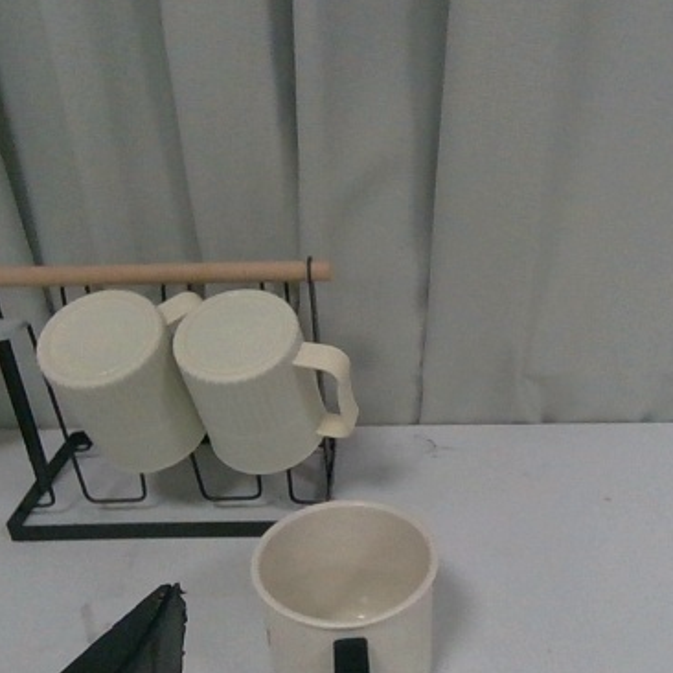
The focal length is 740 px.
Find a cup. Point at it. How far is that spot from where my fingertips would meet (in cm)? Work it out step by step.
Where the fingertips would meet: at (451, 589), depth ≈ 10.0 cm
Cup: at (346, 570), depth ≈ 42.9 cm
Ahead = object depth - fingertip depth = 42.9 - 10.0 = 32.9 cm
Right of the fingertips ≈ -3.6 cm
Down from the fingertips ≈ 6.3 cm
Total distance = √(ahead² + right² + down²) = √(32.9² + (-3.6)² + 6.3²) = 33.7 cm
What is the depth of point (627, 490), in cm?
55.7
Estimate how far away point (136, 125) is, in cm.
47.8
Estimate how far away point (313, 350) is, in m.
0.428
